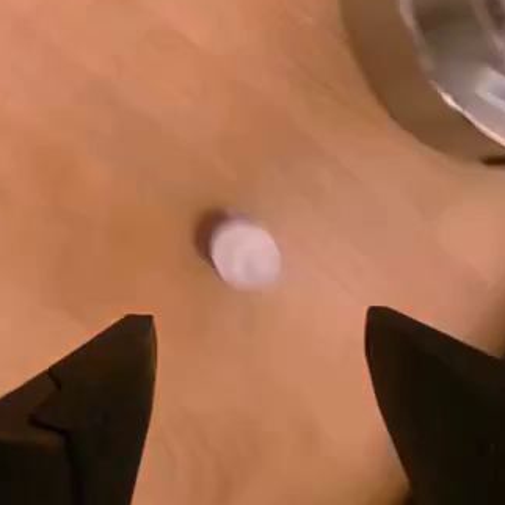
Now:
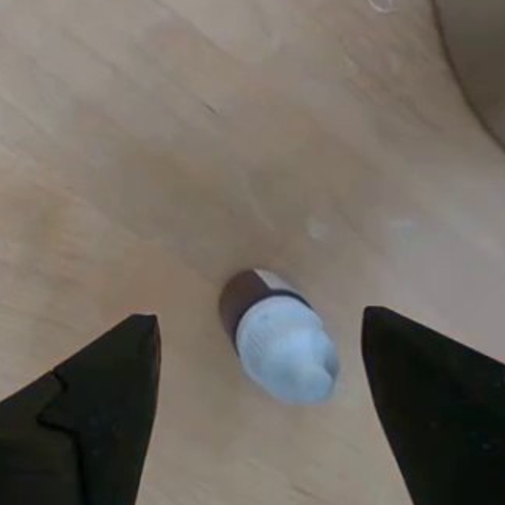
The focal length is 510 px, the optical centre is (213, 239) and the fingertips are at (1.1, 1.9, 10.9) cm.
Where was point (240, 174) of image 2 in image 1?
[209, 139]
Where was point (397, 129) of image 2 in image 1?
[322, 107]
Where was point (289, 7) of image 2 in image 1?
[241, 13]
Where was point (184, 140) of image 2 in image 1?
[168, 114]
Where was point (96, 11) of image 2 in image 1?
[103, 16]
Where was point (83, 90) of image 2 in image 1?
[94, 75]
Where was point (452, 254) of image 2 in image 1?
[362, 199]
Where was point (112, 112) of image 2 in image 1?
[115, 92]
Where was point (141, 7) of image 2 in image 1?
[136, 13]
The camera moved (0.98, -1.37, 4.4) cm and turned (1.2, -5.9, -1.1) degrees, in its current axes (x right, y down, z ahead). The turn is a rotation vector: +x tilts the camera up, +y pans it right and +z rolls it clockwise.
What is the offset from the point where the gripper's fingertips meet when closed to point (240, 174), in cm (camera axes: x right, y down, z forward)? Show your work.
Match in image 1: (209, 139)
Lens distortion: small
Corrected for the turn = (209, 139) rotated by (-1.2, 5.9, 1.1) degrees = (263, 150)
Shift in y = 150 − 174 = -24 px
Pixels from centre = 150 − 239 = -89 px
Depth = (focal length × move down − pixels from centre × move ahead) / shift = (510 × (-1.37) − (-89) × 4.4) / (-24) = (-698.7 − (-391.6)) / (-24) = -307.1 / (-24) = 12.8 cm
Right of the camera = (x − centre x) × depth / focal length = (240 − 213) × 12.8 / 510 = 0.7 cm
Down from the camera = (y − centre y) × depth / focal length = (174 − 239) × 12.8 / 510 = -1.6 cm
Offset = (right, down, depth) − fingertips = (0.7, -1.6, 12.8) − (1.1, 1.9, 10.9) = (-0.4, -3.5, 1.9) cm
If I closed now, would that point be between the fingertips? no
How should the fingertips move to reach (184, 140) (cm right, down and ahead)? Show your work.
Match in image 1: (168, 114)
Lens distortion: small
Corrected for the turn = (168, 114) rotated by (-1.2, 5.9, 1.1) degrees = (223, 125)
Shift in x = 223 − 184 = 39 px
Pixels from centre = 223 − 213 = 10 px
Depth = (focal length × move right − pixels from centre × move ahead) / shift = (510 × 0.98 − 10 × 4.4) / 39 = (499.8 − 44) / 39 = 455.8 / 39 = 11.7 cm
Right of the camera = (x − centre x) × depth / focal length = (184 − 213) × 11.7 / 510 = -0.7 cm
Down from the camera = (y − centre y) × depth / focal length = (140 − 239) × 11.7 / 510 = -2.3 cm
Offset = (right, down, depth) − fingertips = (-0.7, -2.3, 11.7) − (1.1, 1.9, 10.9) = (-1.8, -4.2, 0.8) cm
If I closed now, would that point be between the fingertips? no
